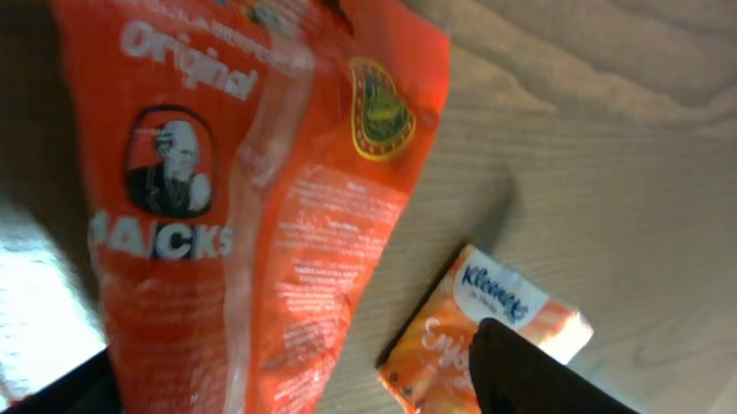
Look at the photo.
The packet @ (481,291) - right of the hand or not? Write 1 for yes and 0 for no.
1
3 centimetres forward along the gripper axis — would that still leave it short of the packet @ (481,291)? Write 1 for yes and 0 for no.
1
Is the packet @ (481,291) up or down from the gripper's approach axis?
down
